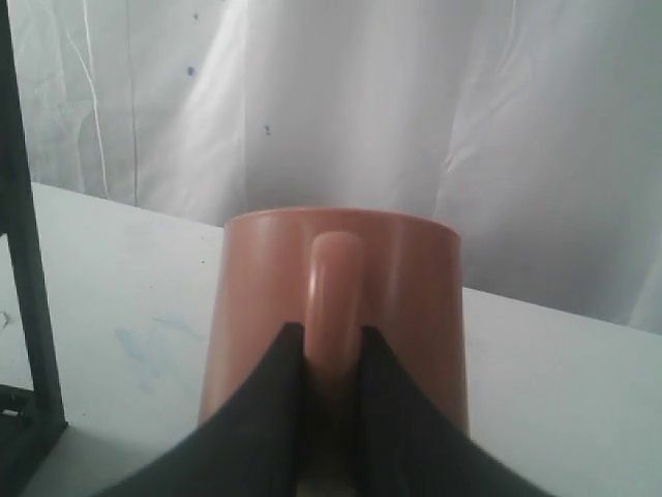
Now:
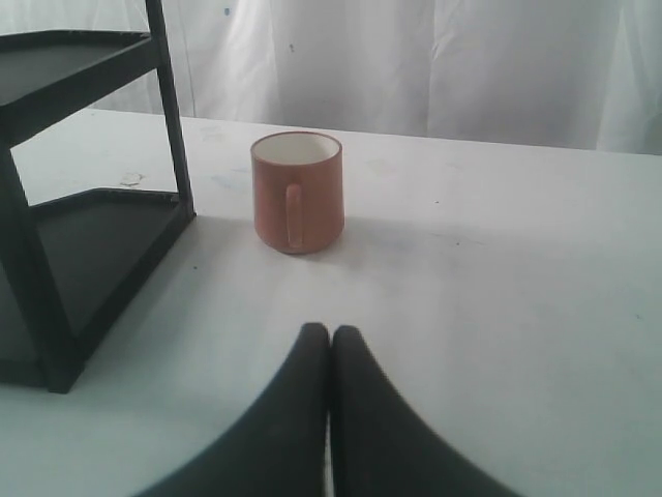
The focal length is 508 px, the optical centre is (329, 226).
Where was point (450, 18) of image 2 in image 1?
[475, 129]
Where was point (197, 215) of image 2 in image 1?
[69, 427]
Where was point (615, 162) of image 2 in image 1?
out of view
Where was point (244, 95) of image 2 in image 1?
[200, 175]
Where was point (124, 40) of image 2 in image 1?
out of view
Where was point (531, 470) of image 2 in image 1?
out of view
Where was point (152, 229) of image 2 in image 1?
out of view
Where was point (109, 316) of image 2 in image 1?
out of view
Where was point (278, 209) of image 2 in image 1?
out of view
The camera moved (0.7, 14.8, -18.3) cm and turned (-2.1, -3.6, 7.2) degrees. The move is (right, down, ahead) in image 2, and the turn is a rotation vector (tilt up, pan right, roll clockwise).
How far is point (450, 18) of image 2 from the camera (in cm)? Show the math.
Same point in image 1: (475, 129)
Lens distortion: small
With the camera's turn undone = (475, 129) rotated by (2.1, 3.6, -7.2) degrees = (497, 87)
Shift in y = 87 - 18 = 69 px
Pixels from centre = 87 - 226 = -139 px
Depth = (focal length × move down - pixels from centre × move ahead) / shift = (508 × 14.8 - (-139) × (-18.3)) / 69 = (7518.4 - 2543.7) / 69 = 4974.7 / 69 = 72.1 cm
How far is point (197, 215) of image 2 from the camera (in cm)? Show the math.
Same point in image 1: (69, 427)
Lens distortion: small
With the camera's turn undone = (69, 427) rotated by (2.1, 3.6, -7.2) degrees = (136, 428)
Shift in y = 428 - 215 = 213 px
Pixels from centre = 428 - 226 = 202 px
Depth = (focal length × move down - pixels from centre × move ahead) / shift = (508 × 14.8 - 202 × (-18.3)) / 213 = (7518.4 - (-3696.6)) / 213 = 11215 / 213 = 52.7 cm
